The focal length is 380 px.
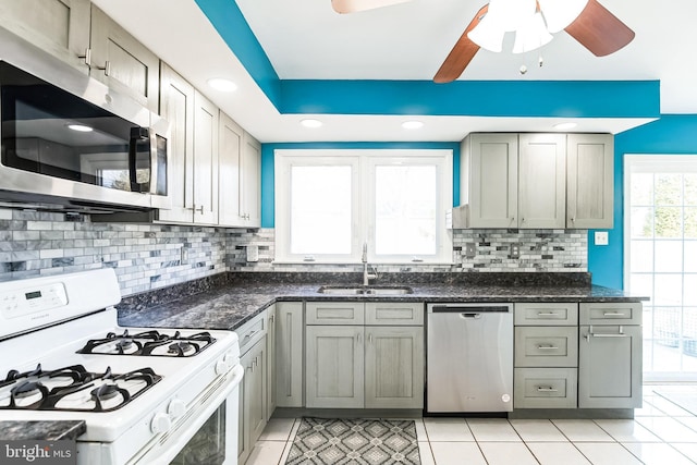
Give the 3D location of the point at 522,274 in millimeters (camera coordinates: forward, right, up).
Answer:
(3160, 1457, -356)

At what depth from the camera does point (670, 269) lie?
329 centimetres

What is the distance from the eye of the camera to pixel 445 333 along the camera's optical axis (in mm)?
2584

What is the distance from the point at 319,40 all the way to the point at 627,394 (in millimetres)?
3060

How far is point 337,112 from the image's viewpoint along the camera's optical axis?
2.54m

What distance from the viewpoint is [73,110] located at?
42.5 inches

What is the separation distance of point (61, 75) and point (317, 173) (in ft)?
7.68

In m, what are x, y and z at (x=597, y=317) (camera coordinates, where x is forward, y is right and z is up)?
(2.60, 1.71, -0.59)

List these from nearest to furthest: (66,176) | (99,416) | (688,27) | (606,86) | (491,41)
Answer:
1. (99,416)
2. (66,176)
3. (491,41)
4. (688,27)
5. (606,86)

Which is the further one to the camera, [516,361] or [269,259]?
[269,259]

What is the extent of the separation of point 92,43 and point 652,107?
3183 mm

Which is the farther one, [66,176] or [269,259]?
[269,259]

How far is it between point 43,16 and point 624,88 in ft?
10.3

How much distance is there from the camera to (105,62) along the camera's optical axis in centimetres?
135

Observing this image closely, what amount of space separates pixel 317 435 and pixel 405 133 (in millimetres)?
2258

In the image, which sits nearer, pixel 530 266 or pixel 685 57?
pixel 685 57

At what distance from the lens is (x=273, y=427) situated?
2.53 meters

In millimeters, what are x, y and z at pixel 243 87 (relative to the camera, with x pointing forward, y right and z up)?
(2080, -580, 799)

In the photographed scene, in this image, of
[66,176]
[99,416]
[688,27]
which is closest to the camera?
[99,416]

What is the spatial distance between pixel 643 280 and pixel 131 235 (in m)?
3.97

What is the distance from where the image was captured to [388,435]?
95.7 inches

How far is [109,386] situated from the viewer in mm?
1023

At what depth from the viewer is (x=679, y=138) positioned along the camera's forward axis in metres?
3.27
